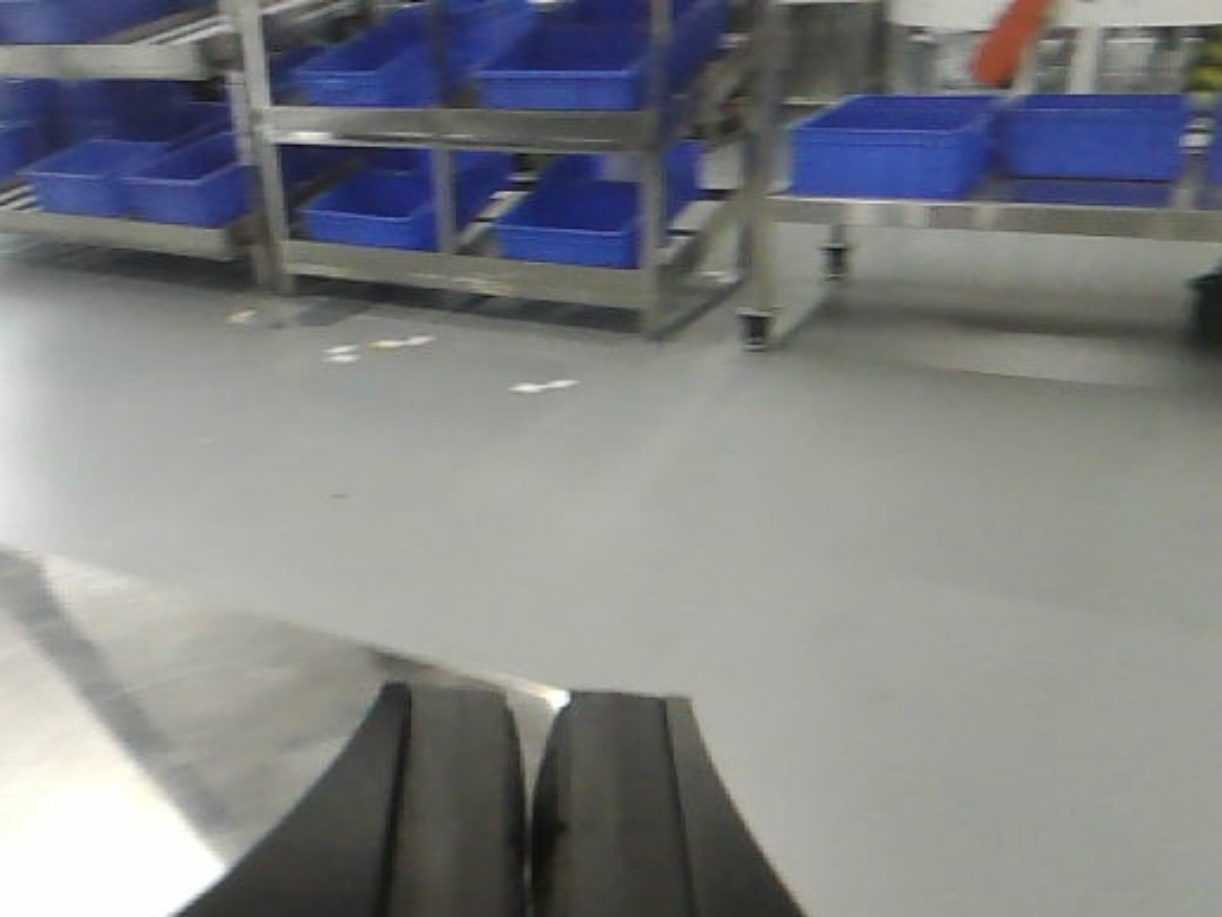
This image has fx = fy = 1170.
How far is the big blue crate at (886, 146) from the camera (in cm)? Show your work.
Physical size: about 45.4 cm
Endpoints: (793, 146), (989, 146)
Size in pixels = 989 - 793 = 196 px
Depth = focal length * physical size / size in pixels = 1170 * 45.4 / 196 = 271.0 cm
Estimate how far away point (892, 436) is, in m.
2.406
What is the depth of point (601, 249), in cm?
304.0
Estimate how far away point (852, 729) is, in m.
1.570
